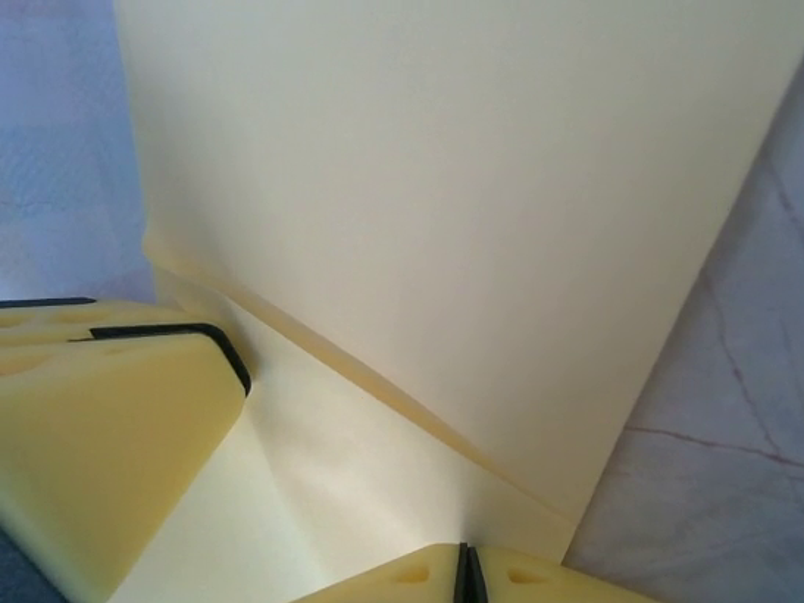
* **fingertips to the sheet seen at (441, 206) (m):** 0.06
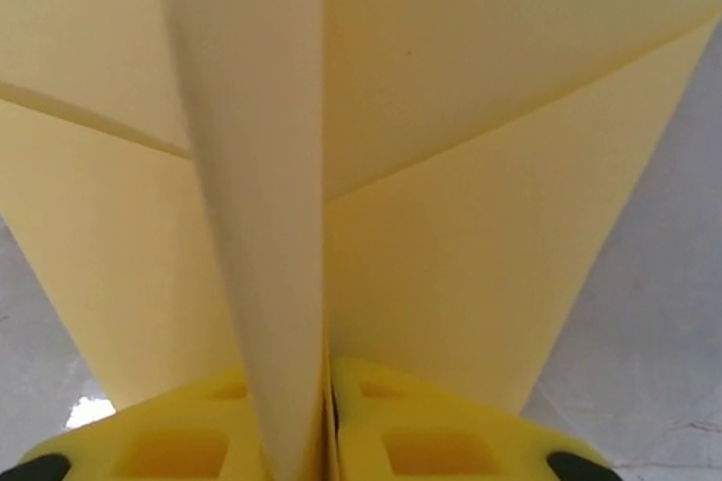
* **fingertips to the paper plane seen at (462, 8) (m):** 0.06
